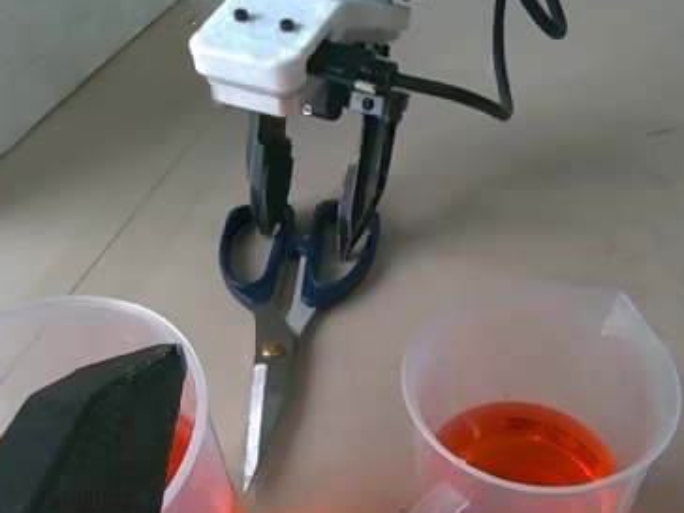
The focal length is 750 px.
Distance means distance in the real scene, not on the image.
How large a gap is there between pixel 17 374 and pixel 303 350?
0.415 ft

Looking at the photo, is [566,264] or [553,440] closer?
[553,440]

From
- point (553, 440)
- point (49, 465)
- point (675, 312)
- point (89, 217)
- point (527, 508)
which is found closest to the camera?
point (49, 465)

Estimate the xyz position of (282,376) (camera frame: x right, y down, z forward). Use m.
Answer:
(-0.024, 0.050, 0.303)

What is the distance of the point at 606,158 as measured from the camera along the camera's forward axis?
0.407 m

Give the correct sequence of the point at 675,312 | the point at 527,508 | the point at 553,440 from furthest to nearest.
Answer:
the point at 675,312 → the point at 553,440 → the point at 527,508

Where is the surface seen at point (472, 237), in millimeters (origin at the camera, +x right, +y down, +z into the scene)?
(65, -9, 365)

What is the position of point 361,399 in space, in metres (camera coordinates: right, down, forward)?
(0.008, 0.058, 0.294)

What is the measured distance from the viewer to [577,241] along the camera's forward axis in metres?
0.358

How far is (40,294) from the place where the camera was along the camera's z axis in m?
0.364

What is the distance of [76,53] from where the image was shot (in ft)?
1.670

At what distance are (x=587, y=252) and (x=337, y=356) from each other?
13.3 centimetres

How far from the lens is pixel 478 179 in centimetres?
40.0

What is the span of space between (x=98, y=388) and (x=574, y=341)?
0.594 feet

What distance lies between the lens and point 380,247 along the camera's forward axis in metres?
0.366

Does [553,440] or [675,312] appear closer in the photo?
[553,440]

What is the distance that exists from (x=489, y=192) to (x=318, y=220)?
9.3cm

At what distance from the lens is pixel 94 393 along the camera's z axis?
0.254 ft

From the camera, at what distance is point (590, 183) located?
1.285ft

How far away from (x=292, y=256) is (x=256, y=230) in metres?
0.031

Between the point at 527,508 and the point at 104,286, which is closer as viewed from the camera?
the point at 527,508

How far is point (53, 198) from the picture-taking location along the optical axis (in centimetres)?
42.2

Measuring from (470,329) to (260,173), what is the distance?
0.144 m
